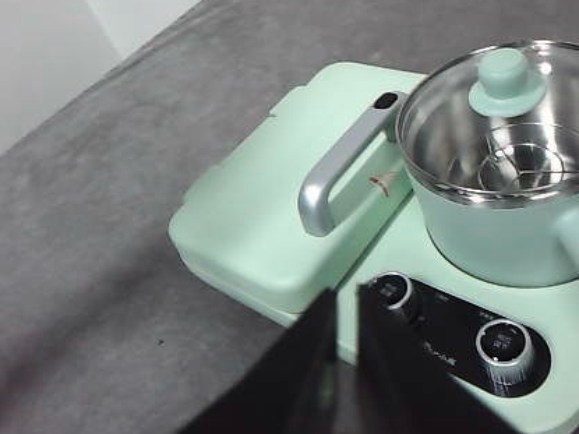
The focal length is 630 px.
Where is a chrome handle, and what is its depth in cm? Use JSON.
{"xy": [313, 204], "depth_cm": 45.7}
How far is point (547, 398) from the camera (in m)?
0.365
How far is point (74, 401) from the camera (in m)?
0.533
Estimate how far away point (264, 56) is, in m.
0.878
